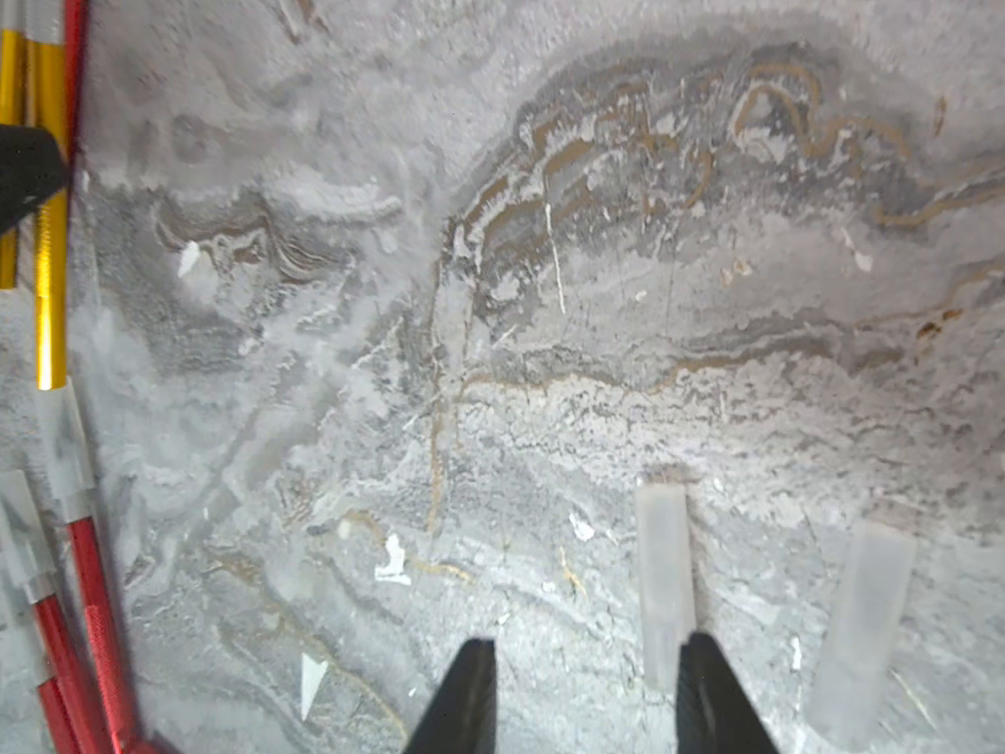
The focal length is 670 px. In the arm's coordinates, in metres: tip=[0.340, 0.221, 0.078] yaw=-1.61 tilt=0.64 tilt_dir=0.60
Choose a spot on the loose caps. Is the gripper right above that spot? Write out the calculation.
Loose caps: at (663, 587)
Where the gripper would land: (714, 537)
Gap right in the image: about -0.010 m
Gap up in the image: about -0.009 m
Image right, in the arm's axes = (cos(yaw), sin(yaw)) = (cos(-1.61), sin(-1.61)) = (-0.039, -0.999)
Image up, in the arm's axes = (-sin(yaw), cos(yaw)) = (0.999, -0.039)
Move = gap right * image right + gap up * image up = -0.010 * (-0.039, -0.999) + (-0.009) * (0.999, -0.039) = (-0.009, 0.010) m
Target = tip + move = (0.340, 0.221) + (-0.009, 0.010) = (0.331, 0.231) m
Distance to move = sqrt((-0.009)^2 + 0.010^2) = 0.013 m
Lined up (within 0.02 m)? 0.013 < 0.02, so yes
